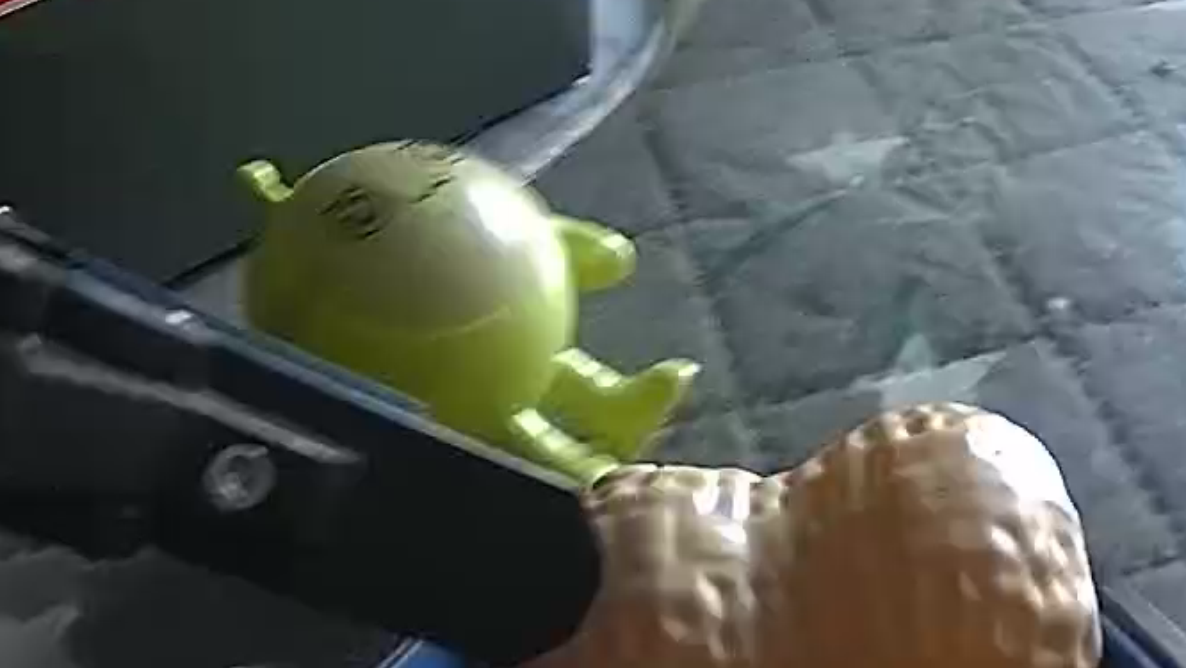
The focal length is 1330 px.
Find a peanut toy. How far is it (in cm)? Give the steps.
Position in the image: (843, 613)
Opposite edges: (522, 664), (1090, 578)
Apparent size = sqrt((1090 - 522)**2 + (664 - 578)**2) = 574 px
Real size ~ 5.7 cm
Depth = focal length * real size / apparent size = 1330 * 5.7 / 574 = 13.2 cm
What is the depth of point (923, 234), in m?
0.252
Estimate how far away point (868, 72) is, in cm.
30.4
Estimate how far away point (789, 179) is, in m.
0.269
